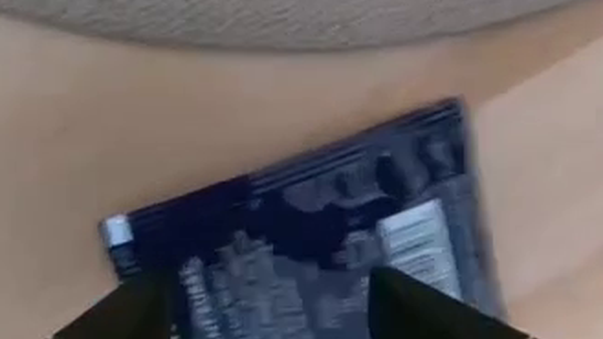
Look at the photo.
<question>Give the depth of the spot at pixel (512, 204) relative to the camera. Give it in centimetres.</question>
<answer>I'd estimate 13.5 centimetres.</answer>
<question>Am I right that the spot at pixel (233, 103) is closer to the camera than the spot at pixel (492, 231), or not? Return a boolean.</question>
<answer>True</answer>
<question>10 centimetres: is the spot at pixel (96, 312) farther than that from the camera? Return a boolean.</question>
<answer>False</answer>
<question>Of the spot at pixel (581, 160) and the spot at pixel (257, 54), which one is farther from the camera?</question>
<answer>My answer is the spot at pixel (581, 160).</answer>
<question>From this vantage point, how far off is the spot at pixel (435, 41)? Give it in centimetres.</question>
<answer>12.0 centimetres from the camera.</answer>
